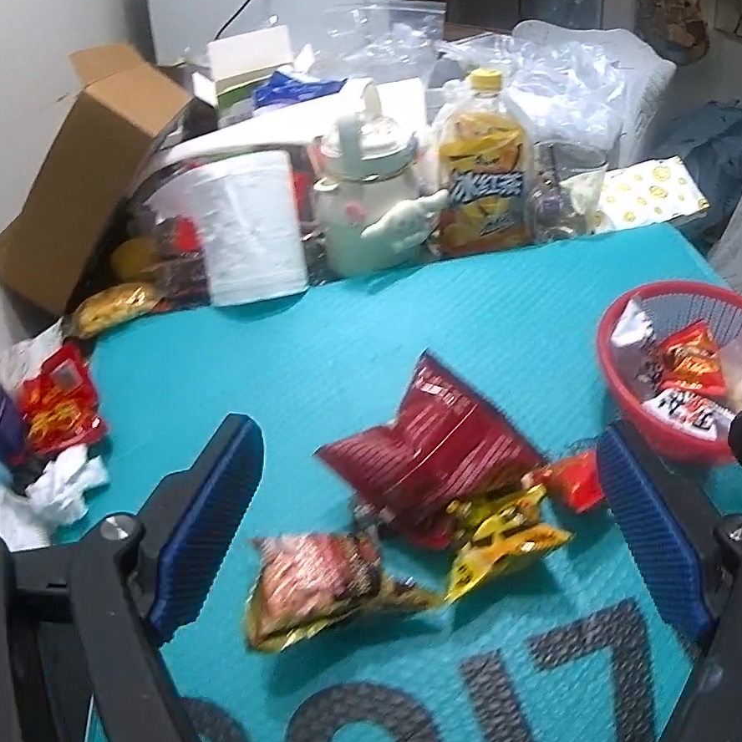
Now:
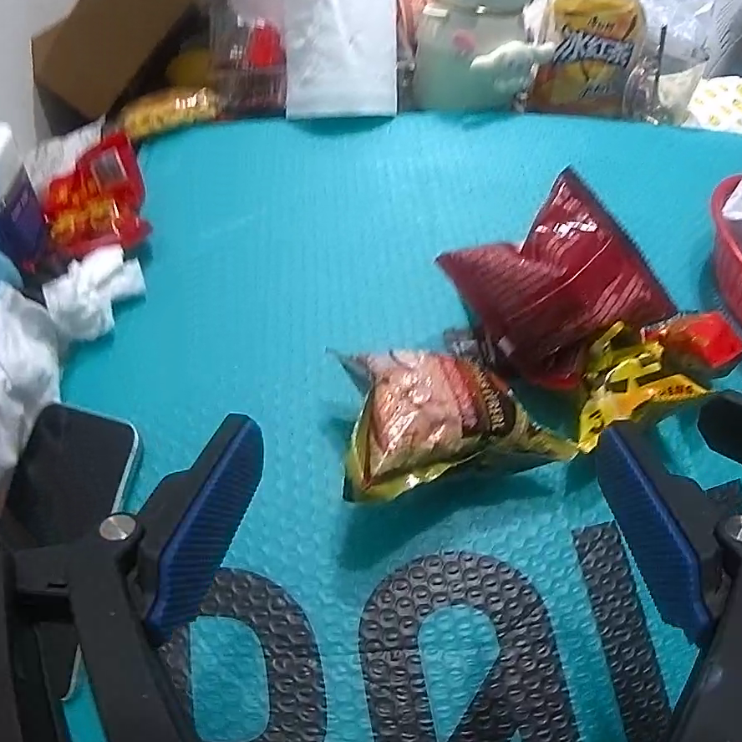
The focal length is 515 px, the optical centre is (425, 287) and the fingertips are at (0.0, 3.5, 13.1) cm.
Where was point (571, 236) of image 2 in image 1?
[428, 417]
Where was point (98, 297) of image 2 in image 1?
[71, 490]
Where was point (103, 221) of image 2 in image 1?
[68, 422]
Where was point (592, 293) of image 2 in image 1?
[448, 468]
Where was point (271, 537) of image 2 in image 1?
[216, 673]
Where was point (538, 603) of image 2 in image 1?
[429, 720]
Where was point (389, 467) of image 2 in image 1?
[274, 628]
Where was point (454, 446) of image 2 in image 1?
[328, 609]
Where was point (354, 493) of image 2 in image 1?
[253, 647]
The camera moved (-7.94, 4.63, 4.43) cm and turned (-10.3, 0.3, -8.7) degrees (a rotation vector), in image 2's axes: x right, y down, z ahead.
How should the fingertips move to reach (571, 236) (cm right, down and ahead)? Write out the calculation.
Match in image 1: (428, 417)
Lens distortion: small
Without the rotation = (428, 417) rotated by (10.3, -0.3, 8.7) degrees = (413, 321)
Parallax in x = 413 - 571 = -158 px
Pixels from centre = 413 - 425 = -12 px
Depth = (focal length × move right - pixels from centre × move ahead) / parallax = (515 × (-7.94) - (-12) × 4.43) / (-158) = (-4089.1 - (-53.16)) / (-158) = -4035.94 / (-158) = 25.5 cm
Right of the camera ≈ 7.5 cm
Down from the camera ≈ -2.6 cm
From the fingertips = (right, down, depth) - fingertips = (7.5, -2.6, 25.5) - (0.0, 3.5, 13.1) = (7.5, -6.1, 12.4) cm
Would the fingertips close on that exact spot? no
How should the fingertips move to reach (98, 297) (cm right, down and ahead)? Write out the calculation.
Match in image 1: (71, 490)
Lens distortion: too large to triangulate
Depth ≈ 24.3 cm
Right of the camera ≈ -18.1 cm
Down from the camera ≈ 0.5 cm
From the fingertips = (right, down, depth) - fingertips = (-18.1, 0.5, 24.3) - (0.0, 3.5, 13.1) = (-18.1, -3.0, 11.2) cm
Would the fingertips close on that exact spot? no
